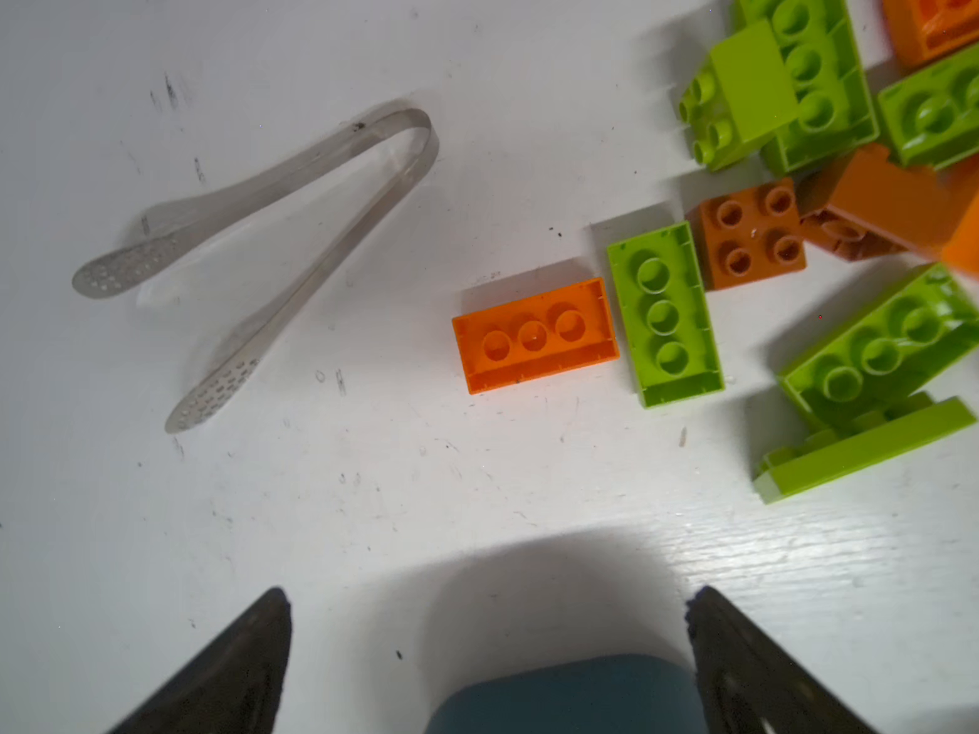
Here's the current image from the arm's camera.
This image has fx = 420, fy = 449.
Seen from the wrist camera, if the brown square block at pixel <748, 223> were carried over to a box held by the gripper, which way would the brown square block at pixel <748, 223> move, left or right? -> left
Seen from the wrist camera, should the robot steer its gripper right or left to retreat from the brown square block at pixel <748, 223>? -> left
